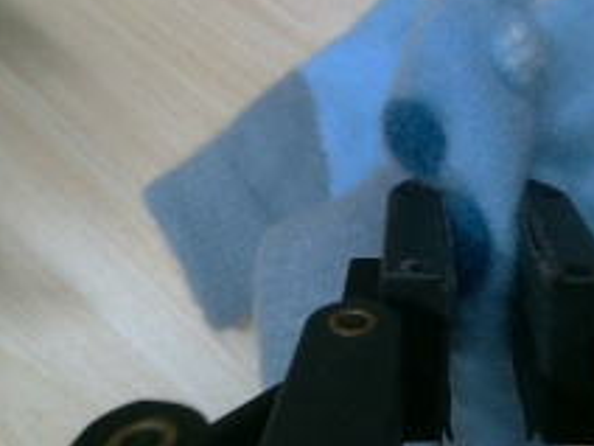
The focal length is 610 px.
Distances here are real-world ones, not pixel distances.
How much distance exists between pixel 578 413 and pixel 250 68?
18.1 cm

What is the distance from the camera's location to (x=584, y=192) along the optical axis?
0.091 meters

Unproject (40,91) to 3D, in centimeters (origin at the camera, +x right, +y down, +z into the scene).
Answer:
(-9.5, -5.0, 24.8)

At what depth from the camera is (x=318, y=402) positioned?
0.058 meters

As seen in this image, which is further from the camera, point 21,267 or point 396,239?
point 21,267

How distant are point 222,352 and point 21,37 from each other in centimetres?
14.9

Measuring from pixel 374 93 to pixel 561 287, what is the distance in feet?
0.457

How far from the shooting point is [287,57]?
0.222 metres

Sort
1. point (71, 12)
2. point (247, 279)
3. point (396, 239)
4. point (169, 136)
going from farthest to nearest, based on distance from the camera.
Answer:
point (71, 12) → point (169, 136) → point (247, 279) → point (396, 239)

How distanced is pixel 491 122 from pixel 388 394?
0.046 meters

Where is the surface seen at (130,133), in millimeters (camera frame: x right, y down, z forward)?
(-59, -33, 233)

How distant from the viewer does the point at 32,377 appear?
225mm

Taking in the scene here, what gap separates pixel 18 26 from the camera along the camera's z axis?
0.844 feet

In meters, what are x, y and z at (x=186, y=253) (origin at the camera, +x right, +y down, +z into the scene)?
(-0.033, 0.009, 0.197)

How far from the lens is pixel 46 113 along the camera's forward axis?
9.64 inches

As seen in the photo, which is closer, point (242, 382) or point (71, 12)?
point (242, 382)

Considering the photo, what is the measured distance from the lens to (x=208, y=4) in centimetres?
23.5

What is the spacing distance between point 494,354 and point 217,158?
5.25 inches

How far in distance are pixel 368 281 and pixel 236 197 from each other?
0.118 meters

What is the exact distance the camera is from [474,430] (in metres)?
0.087

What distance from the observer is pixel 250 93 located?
223 mm

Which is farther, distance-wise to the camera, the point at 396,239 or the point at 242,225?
the point at 242,225

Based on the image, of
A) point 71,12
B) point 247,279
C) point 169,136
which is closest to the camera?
point 247,279
